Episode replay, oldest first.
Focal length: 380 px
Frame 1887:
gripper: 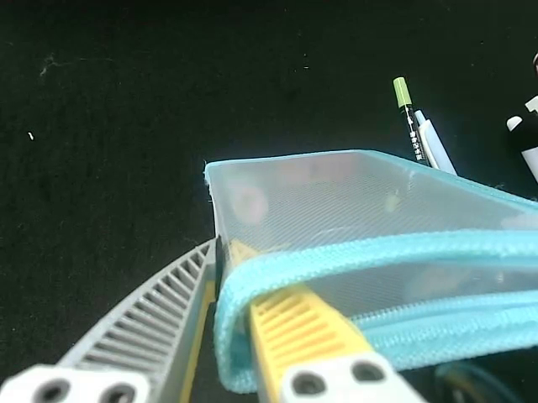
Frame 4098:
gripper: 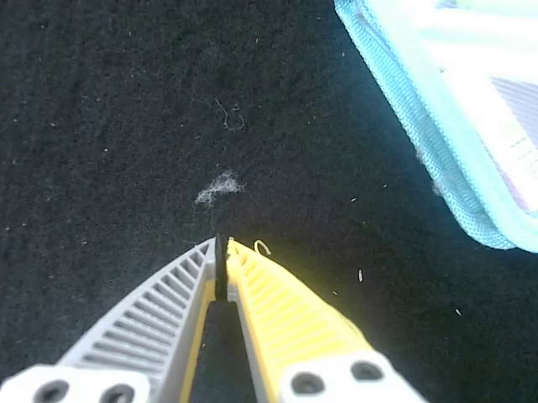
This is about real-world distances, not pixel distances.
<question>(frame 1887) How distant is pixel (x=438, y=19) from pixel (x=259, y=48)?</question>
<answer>Somewhere around 16.2 cm.</answer>
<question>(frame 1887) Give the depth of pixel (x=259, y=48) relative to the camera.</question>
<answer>33.0 cm.</answer>
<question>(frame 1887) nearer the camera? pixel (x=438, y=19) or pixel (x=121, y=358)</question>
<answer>Pixel (x=121, y=358), by the look of it.</answer>
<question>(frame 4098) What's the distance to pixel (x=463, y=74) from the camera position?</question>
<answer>The camera is 17.6 cm from pixel (x=463, y=74).</answer>
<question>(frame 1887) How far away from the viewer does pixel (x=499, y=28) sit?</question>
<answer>The camera is 33.8 cm from pixel (x=499, y=28).</answer>
